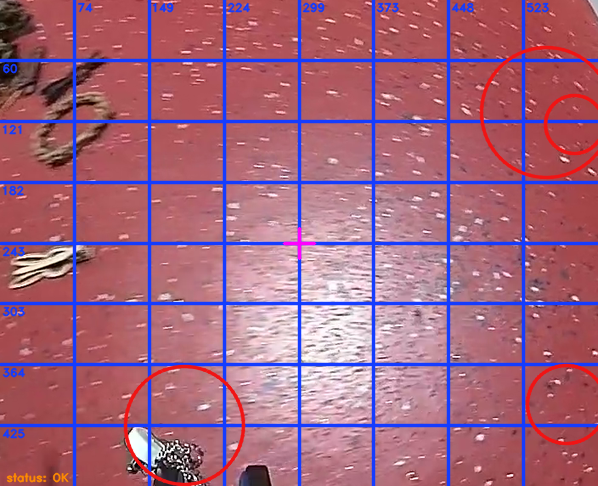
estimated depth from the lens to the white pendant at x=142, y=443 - 0.12 meters
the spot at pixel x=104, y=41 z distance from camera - 0.36 meters
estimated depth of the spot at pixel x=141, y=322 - 0.26 meters
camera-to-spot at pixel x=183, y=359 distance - 0.24 meters
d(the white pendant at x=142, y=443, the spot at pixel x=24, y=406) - 0.16 meters
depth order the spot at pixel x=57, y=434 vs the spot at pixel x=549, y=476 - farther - the spot at pixel x=57, y=434
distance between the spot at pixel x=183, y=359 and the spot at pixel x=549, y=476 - 0.18 meters
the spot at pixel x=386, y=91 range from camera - 0.30 meters
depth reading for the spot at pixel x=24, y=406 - 0.24 meters
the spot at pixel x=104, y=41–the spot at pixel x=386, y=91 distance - 0.21 meters
